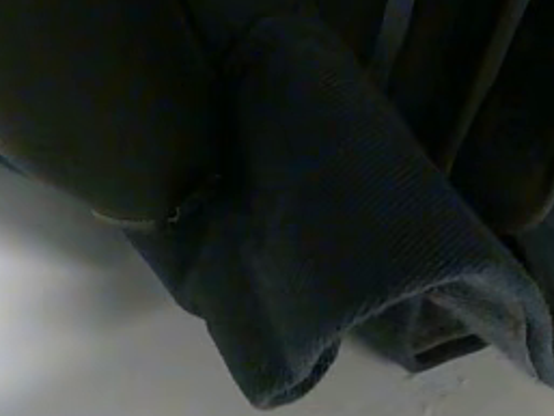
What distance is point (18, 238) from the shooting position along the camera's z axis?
15.3cm

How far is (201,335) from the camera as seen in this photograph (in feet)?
0.505

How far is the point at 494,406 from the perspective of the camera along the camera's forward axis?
170 millimetres

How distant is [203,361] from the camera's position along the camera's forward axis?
0.494 feet

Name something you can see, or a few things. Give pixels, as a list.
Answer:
- cloth [326,238]

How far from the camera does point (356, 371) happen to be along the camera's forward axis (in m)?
0.162

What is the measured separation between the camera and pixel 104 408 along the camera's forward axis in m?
0.137

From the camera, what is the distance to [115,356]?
0.145 m
